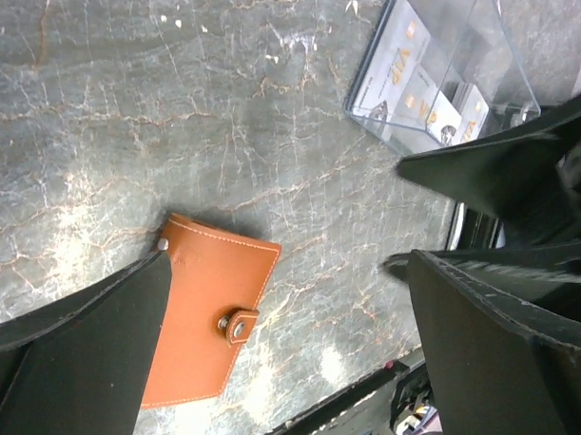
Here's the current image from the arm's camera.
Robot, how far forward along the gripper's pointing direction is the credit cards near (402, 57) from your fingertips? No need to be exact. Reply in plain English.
Counting only the direction the gripper points, the credit cards near (402, 57) is ahead of the jaw tips by 8in.

